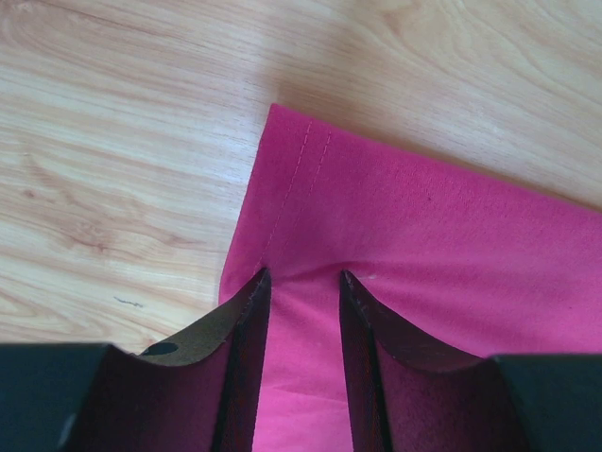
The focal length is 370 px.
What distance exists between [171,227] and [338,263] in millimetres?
68

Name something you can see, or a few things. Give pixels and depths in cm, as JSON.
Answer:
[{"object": "puckered pink cloth", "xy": [423, 236], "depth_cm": 13.4}]

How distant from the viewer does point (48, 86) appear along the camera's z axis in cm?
12.5

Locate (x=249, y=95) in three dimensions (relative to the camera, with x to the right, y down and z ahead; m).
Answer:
(-0.016, -0.042, 0.119)

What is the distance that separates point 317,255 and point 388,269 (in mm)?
28

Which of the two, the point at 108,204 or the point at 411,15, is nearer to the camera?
the point at 411,15

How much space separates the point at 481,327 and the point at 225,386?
4.90 inches

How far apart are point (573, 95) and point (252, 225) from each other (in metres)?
0.112

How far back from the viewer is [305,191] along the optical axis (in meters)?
0.131

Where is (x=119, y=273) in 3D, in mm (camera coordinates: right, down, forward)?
(-81, 21, 164)

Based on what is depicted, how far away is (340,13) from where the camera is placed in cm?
10.5

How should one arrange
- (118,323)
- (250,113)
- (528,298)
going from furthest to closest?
(118,323)
(528,298)
(250,113)

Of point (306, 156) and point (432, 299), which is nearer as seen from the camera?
point (306, 156)

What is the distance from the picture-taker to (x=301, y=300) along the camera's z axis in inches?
6.06

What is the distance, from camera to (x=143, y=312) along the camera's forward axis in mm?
175

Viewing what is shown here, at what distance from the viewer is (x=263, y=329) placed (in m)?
0.117

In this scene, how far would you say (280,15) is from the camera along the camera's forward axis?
0.350ft

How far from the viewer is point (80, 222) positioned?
0.152m
